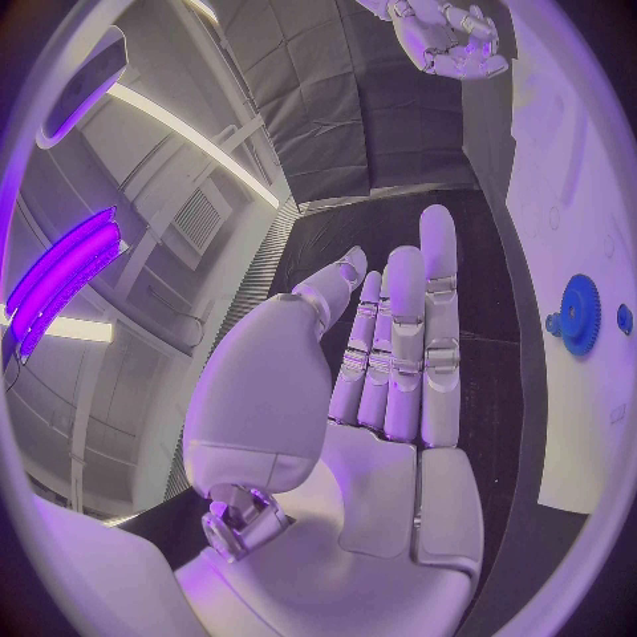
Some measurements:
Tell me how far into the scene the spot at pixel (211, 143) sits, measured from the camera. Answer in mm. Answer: about 926 mm
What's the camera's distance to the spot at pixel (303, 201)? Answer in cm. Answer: about 130.1 cm
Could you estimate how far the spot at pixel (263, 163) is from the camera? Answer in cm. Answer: about 207.9 cm
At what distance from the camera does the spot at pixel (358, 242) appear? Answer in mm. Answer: about 962 mm
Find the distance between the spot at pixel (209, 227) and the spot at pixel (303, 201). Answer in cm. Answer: about 103.5 cm
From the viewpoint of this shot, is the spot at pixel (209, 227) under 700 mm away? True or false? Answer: false
